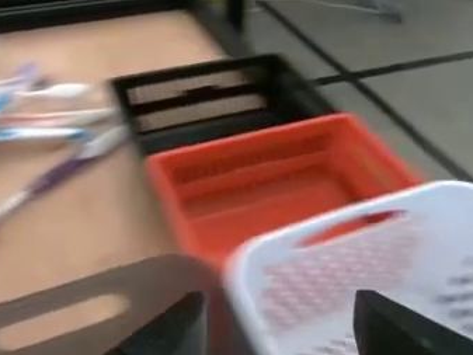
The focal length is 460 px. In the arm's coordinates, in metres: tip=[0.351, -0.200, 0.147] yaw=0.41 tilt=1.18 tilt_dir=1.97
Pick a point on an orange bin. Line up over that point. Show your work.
Orange bin: pixel (243, 184)
Spot straight below the gripper: below the picture
Error right in the picture ≈ -0.002 m
Error up in the picture ≈ 0.194 m
Picture right, in the arm's axes = (cos(yaw), sin(yaw)) = (cos(0.41), sin(0.41)) = (0.917, 0.399)
Picture up, in the arm's axes = (-sin(yaw), cos(yaw)) = (-0.399, 0.917)
Move = error right * picture right + error up * picture up = -0.002 * (0.917, 0.399) + 0.194 * (-0.399, 0.917) = (-0.079, 0.177) m
Target = tip + move = (0.351, -0.200) + (-0.079, 0.177) = (0.272, -0.023) m
Length of the move = sqrt((-0.079)^2 + 0.177^2) = 0.194 m
Already lined up (within 0.02 m)? 0.194 >= 0.02, so no
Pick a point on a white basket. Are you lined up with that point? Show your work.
White basket: pixel (427, 257)
Spot straight below the gripper: below the picture
Error right in the picture ≈ 0.102 m
Error up in the picture ≈ 0.112 m
Picture right, in the arm's axes = (cos(yaw), sin(yaw)) = (cos(0.41), sin(0.41)) = (0.917, 0.399)
Picture up, in the arm's axes = (-sin(yaw), cos(yaw)) = (-0.399, 0.917)
Move = error right * picture right + error up * picture up = 0.102 * (0.917, 0.399) + 0.112 * (-0.399, 0.917) = (0.049, 0.143) m
Target = tip + move = (0.351, -0.200) + (0.049, 0.143) = (0.400, -0.057) m
Length of the move = sqrt(0.049^2 + 0.143^2) = 0.151 m
Lined up (within 0.02 m)? 0.151 >= 0.02, so no
